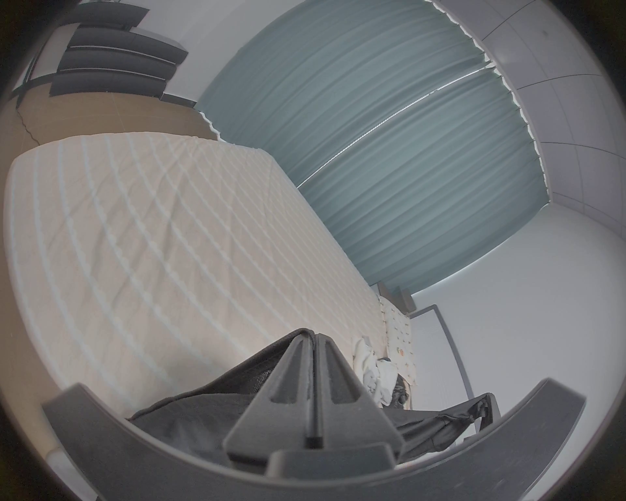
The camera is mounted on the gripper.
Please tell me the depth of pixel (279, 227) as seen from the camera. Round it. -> Roughly 77 cm
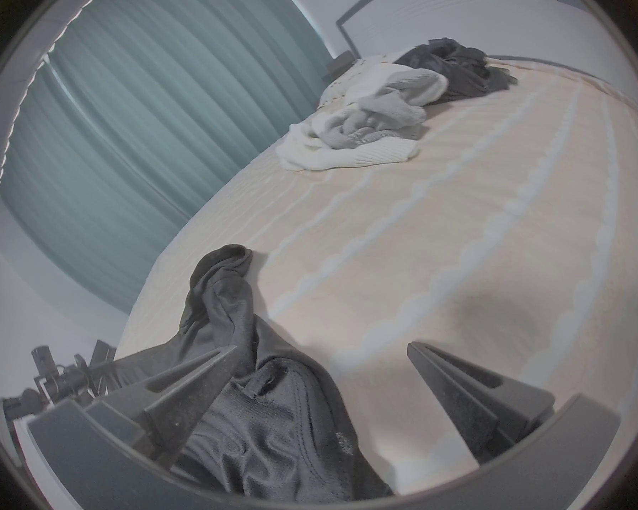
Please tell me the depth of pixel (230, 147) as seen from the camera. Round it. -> Roughly 116 cm
